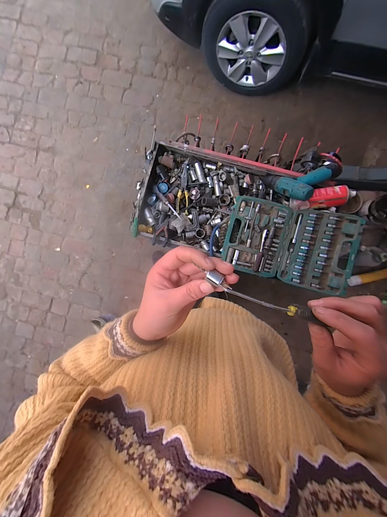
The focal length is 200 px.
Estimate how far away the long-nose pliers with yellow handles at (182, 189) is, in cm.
74.2
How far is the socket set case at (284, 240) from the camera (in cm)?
64.5
